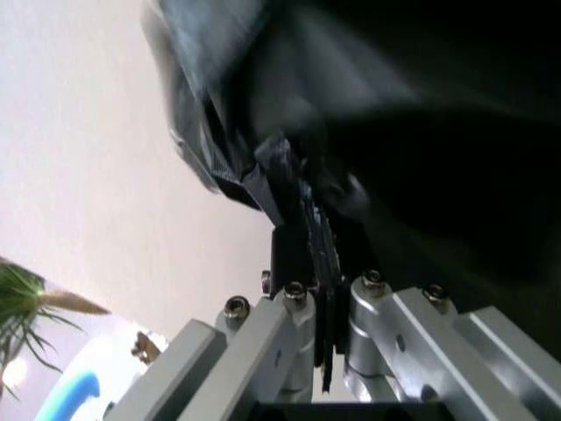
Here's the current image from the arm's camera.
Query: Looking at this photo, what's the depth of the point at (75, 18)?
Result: It's about 29.6 centimetres away.
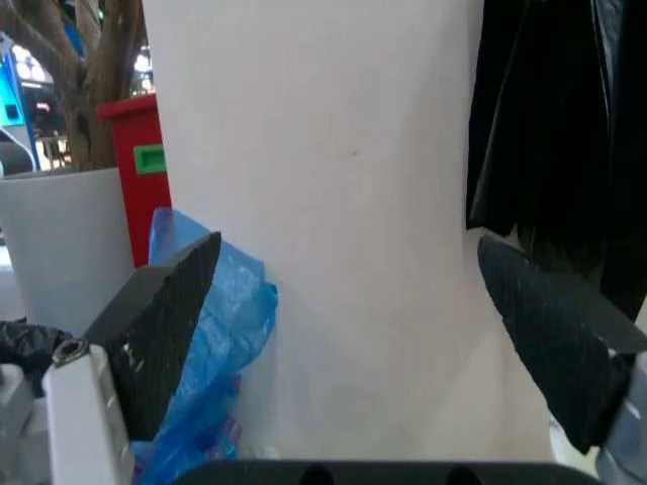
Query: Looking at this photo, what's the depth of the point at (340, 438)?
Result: It's about 55.9 centimetres away.
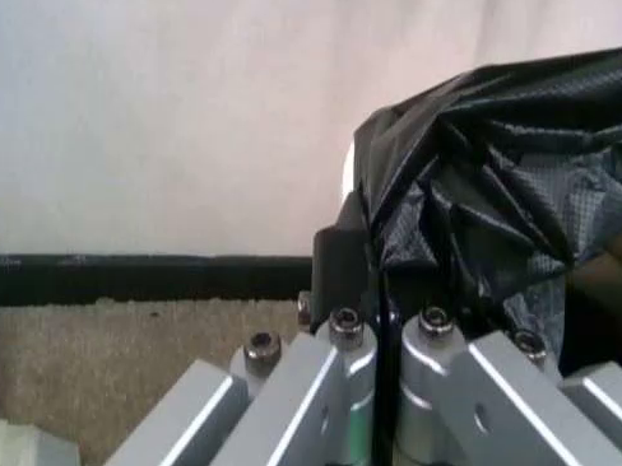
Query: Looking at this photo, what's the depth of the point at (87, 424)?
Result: It's about 39.8 centimetres away.
